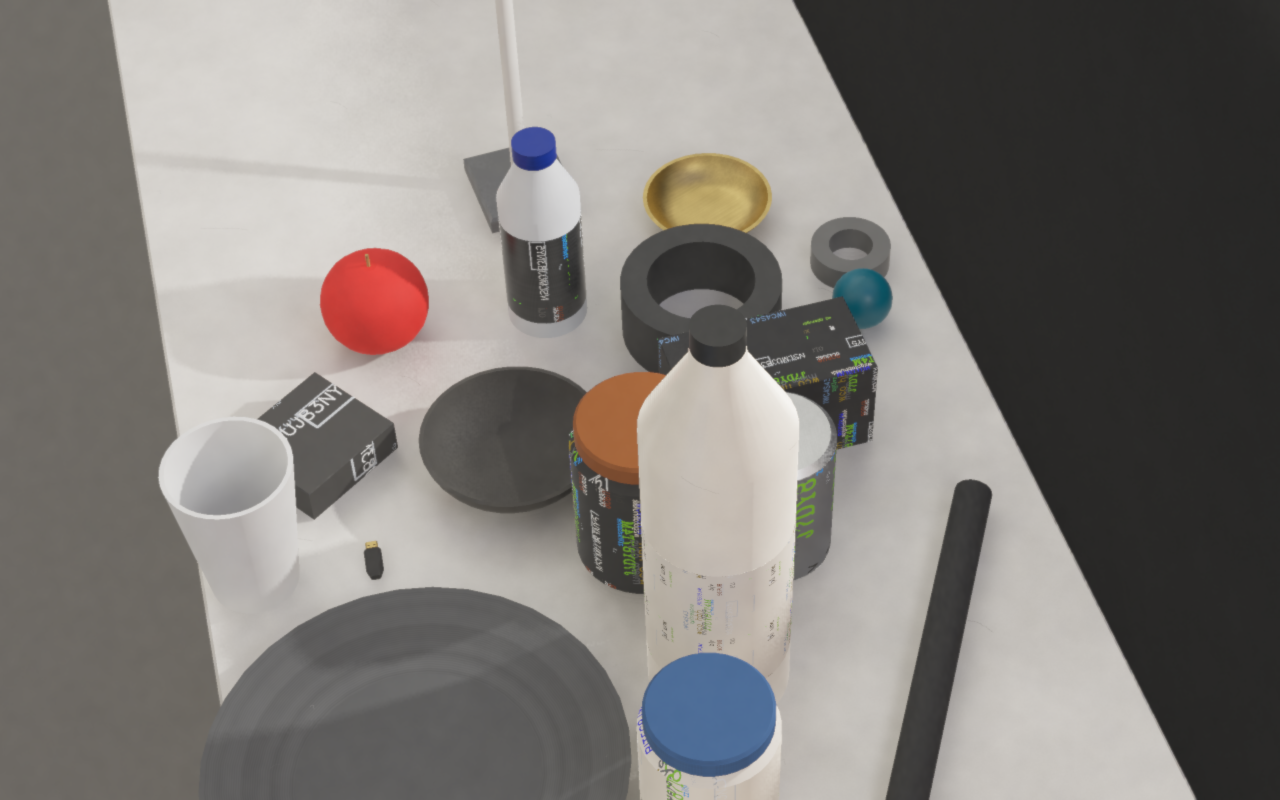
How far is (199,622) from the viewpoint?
223.6 cm

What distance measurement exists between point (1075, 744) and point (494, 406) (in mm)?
451

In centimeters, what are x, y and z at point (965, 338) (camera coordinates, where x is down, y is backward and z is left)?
(-6.8, -239.8, -36.2)

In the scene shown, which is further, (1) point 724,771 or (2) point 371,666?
(2) point 371,666

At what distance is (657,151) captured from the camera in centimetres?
166.5

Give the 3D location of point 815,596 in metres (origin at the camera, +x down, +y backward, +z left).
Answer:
(0.126, -1.379, -0.112)

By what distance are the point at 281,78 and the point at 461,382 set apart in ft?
1.328

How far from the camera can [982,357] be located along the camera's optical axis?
2.352 m

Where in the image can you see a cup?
[232, 482]

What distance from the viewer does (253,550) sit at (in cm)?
132.5

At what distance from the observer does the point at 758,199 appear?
1.610 meters

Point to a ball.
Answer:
(865, 296)

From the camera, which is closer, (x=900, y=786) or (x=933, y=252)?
(x=900, y=786)

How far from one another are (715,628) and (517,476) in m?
0.259

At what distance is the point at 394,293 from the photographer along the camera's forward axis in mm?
1484

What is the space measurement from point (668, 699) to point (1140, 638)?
38.66 inches

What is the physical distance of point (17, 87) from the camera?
2.819 m

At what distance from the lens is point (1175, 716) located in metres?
2.013

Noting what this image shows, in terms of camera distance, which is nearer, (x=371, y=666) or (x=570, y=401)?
(x=371, y=666)
